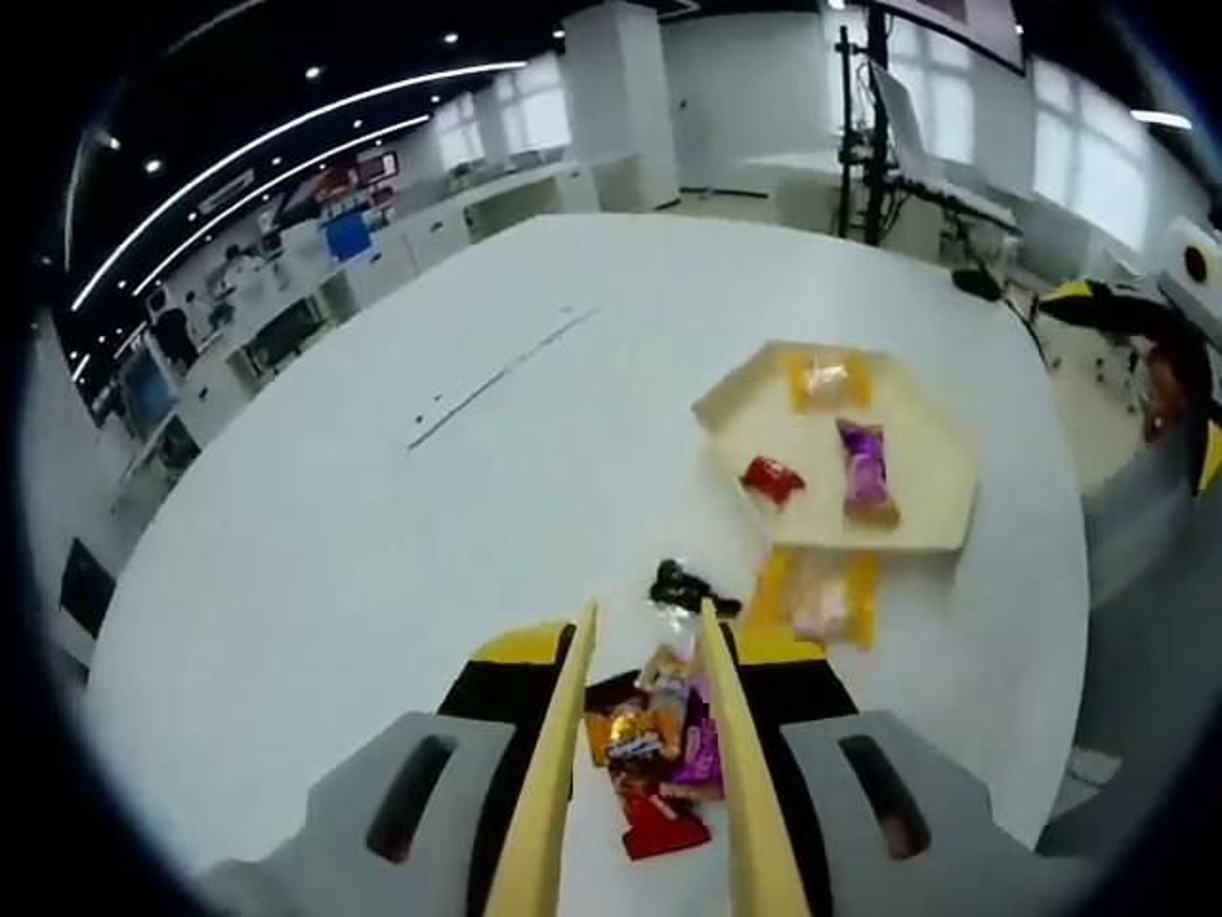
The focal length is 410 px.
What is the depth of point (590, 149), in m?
3.475
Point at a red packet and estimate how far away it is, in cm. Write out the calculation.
Location: (772, 478)
Edges: (749, 466), (792, 492)
Size in the image = √((792 − 749)² + (492 − 466)²) = 50 px
Real size ≈ 3.2 cm
Depth = focal length × real size ÷ size in the image = 410 × 3.2 ÷ 50 = 26.2 cm
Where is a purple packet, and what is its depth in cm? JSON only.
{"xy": [863, 465], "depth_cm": 23.1}
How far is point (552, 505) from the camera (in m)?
0.275
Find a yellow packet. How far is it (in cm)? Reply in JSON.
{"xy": [823, 597], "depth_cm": 18.3}
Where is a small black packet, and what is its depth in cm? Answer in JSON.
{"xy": [678, 579], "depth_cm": 21.6}
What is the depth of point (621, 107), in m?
2.947
